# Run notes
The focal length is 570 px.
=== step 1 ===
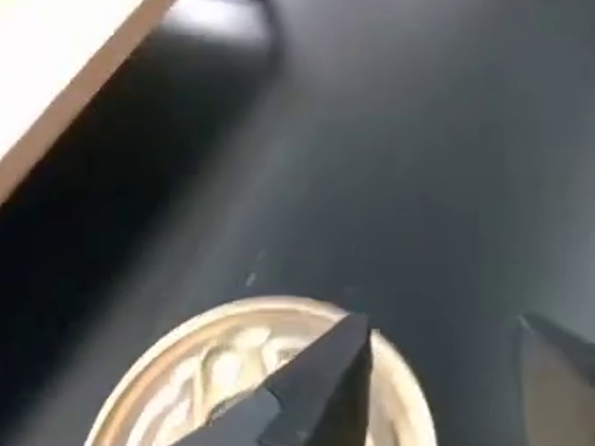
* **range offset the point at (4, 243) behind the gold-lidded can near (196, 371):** 110 mm
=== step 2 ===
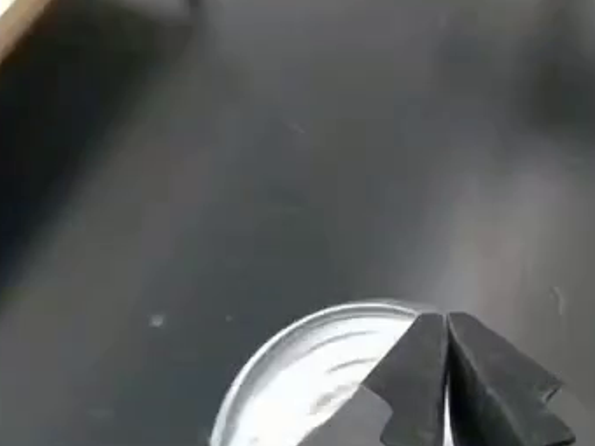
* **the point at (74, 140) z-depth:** 234 mm
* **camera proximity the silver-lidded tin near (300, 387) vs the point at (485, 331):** the point at (485, 331)
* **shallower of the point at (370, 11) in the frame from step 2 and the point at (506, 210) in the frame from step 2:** the point at (506, 210) in the frame from step 2
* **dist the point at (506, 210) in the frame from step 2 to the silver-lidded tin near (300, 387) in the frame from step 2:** 97 mm
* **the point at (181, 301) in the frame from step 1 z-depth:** 216 mm
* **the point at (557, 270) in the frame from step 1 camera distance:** 179 mm
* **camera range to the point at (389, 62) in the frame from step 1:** 252 mm
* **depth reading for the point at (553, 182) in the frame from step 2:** 202 mm
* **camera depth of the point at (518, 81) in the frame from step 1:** 226 mm
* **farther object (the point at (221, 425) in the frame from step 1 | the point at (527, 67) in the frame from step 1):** the point at (527, 67) in the frame from step 1
